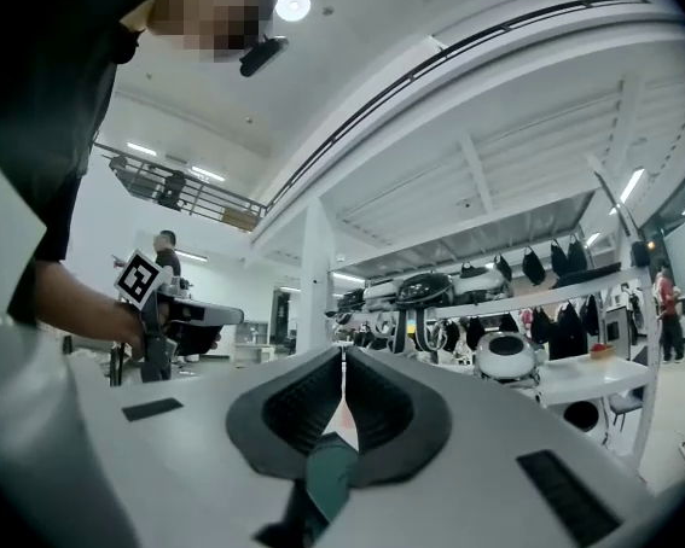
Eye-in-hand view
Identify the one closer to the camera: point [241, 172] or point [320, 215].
Point [320, 215].
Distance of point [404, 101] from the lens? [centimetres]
Roughly 99 centimeters.
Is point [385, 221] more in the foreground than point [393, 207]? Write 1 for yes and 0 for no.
0
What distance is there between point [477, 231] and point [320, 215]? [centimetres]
Roughly 138 centimeters.
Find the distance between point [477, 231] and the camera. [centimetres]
Roughly 82 centimeters.
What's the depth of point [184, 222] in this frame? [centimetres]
Roughly 289 centimeters.
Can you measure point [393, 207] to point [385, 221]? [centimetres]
Roughly 38 centimeters.
